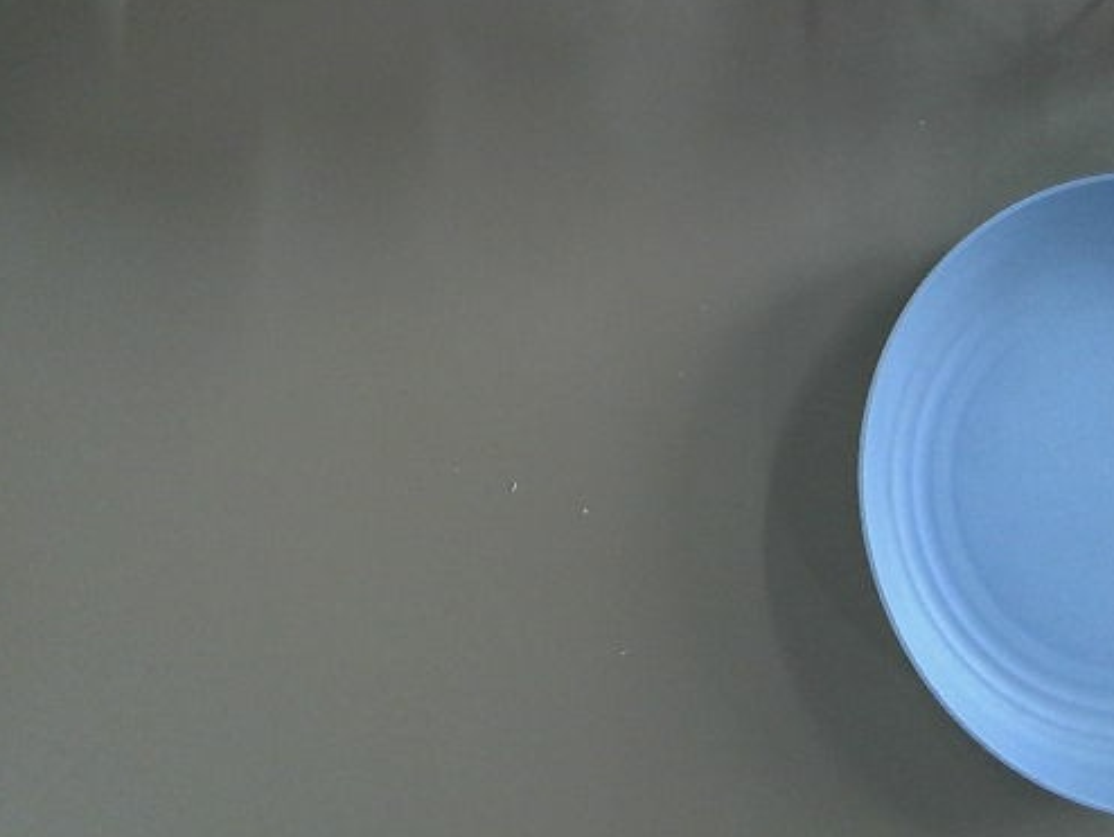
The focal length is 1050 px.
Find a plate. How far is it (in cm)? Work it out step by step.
Pixel: (1065, 461)
Endpoints: (1066, 183), (1066, 797)
Size in pixels = 797 - 183 = 614 px
Physical size: about 21.5 cm
Distance from the camera = focal length * physical size / size in pixels = 1050 * 21.5 / 614 = 36.8 cm
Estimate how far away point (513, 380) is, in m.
0.38
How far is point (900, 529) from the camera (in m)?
0.38
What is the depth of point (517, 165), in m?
0.39
